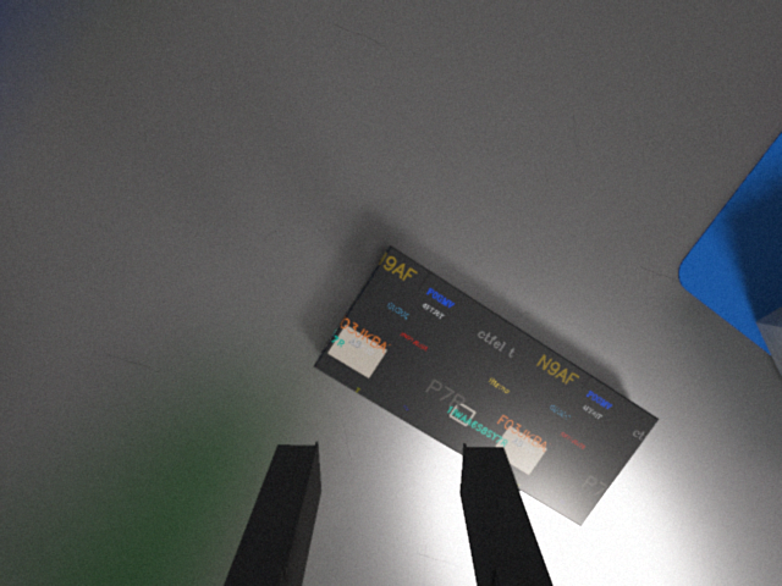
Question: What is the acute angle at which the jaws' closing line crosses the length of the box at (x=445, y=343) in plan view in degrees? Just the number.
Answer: 32

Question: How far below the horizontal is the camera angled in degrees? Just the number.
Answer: 83

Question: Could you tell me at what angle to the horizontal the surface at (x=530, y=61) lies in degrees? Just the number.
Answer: 0

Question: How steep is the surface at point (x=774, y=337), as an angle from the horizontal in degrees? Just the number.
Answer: 90

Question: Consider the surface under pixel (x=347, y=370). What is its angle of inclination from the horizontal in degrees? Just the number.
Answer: 0

